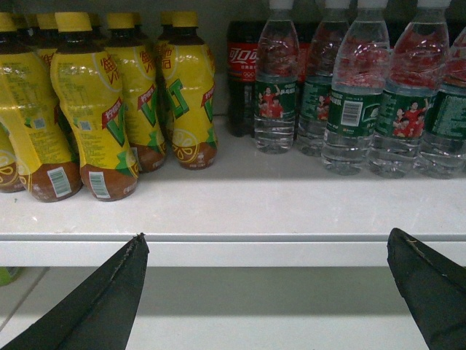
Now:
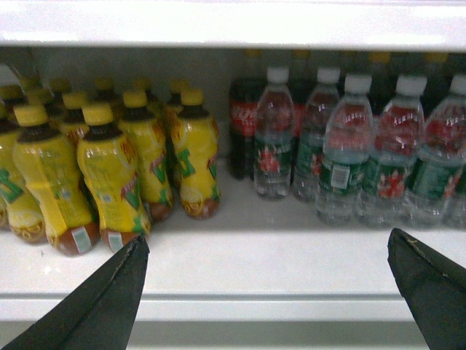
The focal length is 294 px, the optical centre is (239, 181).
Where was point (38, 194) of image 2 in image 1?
[5, 119]
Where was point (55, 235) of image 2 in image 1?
[28, 173]
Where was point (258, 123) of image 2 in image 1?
[258, 62]
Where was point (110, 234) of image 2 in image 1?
[90, 172]
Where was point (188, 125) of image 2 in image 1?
[180, 50]
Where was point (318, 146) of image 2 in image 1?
[326, 85]
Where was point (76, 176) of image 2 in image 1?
[51, 102]
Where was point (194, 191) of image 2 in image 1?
[187, 133]
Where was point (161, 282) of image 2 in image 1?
[149, 225]
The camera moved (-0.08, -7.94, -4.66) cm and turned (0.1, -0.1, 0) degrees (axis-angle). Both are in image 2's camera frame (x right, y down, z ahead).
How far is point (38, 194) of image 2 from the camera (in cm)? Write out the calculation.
Match in image 1: (5, 119)
Lens distortion: small
Without the rotation = (5, 119) rotated by (-0.1, 0.1, 0) degrees = (6, 120)
Parallax in y = 120 − 194 = -74 px
Pixels from centre = 120 − 181 = -61 px
Depth = (focal length × move down − pixels from centre × move ahead) / parallax = (294 × (-7.94) − (-61) × (-4.66)) / (-74) = (-2334.36 − 284.26) / (-74) = -2618.62 / (-74) = 35.4 cm
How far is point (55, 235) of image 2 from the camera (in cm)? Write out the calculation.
Match in image 1: (28, 173)
Lens distortion: small
Without the rotation = (28, 173) rotated by (-0.1, 0.1, 0) degrees = (29, 174)
Parallax in y = 174 − 235 = -61 px
Pixels from centre = 174 − 181 = -7 px
Depth = (focal length × move down − pixels from centre × move ahead) / parallax = (294 × (-7.94) − (-7) × (-4.66)) / (-61) = (-2334.36 − 32.62) / (-61) = -2366.98 / (-61) = 38.8 cm
